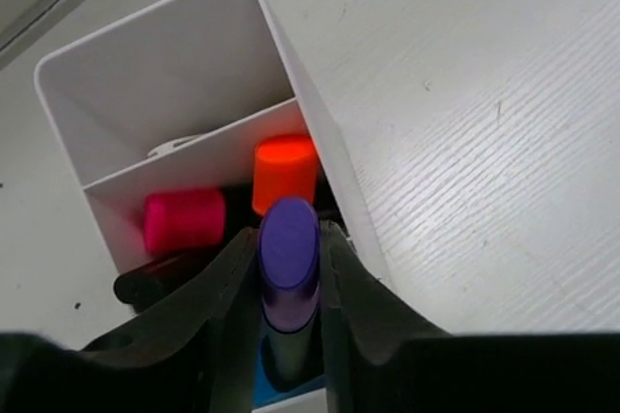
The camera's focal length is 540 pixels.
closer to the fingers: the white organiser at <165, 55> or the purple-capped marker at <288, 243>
The purple-capped marker
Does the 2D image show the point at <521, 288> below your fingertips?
Yes
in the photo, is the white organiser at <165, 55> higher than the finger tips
Yes
